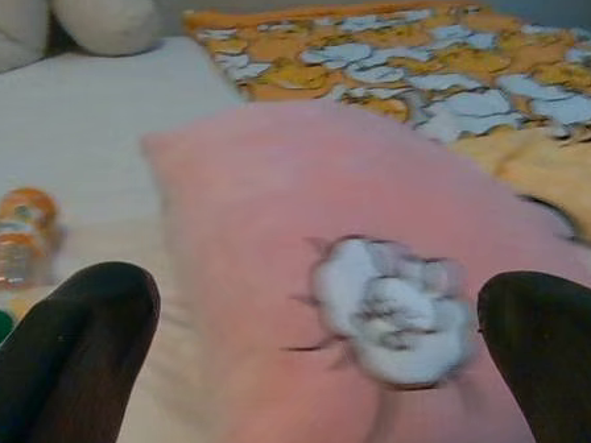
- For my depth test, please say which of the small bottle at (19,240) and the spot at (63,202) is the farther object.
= spot at (63,202)
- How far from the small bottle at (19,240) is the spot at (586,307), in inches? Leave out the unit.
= 18.0
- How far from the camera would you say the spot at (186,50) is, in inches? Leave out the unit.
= 41.7
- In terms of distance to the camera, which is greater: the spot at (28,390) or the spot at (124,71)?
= spot at (124,71)
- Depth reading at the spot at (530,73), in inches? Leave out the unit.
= 34.1
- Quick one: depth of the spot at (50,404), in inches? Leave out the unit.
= 2.4
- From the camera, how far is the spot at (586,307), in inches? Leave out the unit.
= 3.2
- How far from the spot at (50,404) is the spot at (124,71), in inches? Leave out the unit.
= 38.5
